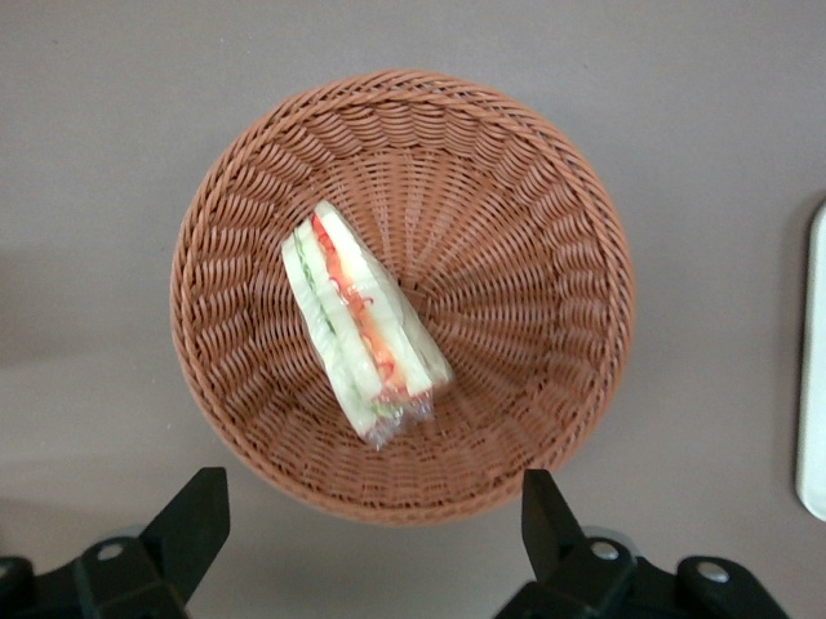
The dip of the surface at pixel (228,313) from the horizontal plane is 63 deg.
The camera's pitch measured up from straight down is 12 deg.
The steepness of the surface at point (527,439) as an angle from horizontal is 60 deg.
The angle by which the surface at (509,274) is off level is 6 deg.
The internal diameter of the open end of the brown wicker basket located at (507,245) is 0.272m.
